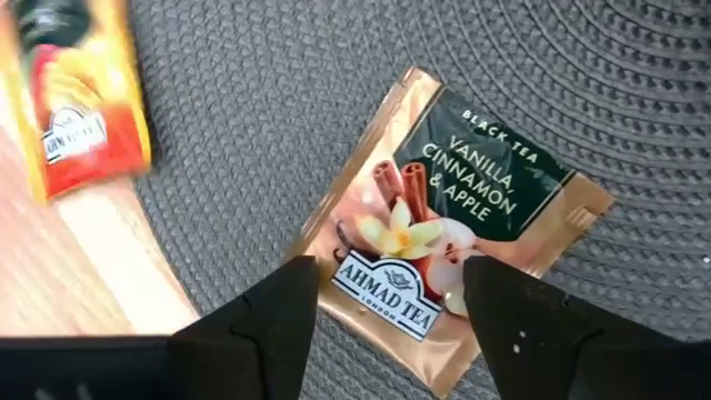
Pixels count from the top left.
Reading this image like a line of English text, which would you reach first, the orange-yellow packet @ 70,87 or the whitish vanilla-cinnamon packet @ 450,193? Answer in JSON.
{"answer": "the orange-yellow packet"}
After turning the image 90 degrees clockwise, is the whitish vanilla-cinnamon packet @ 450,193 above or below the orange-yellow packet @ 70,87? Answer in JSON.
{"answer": "below"}
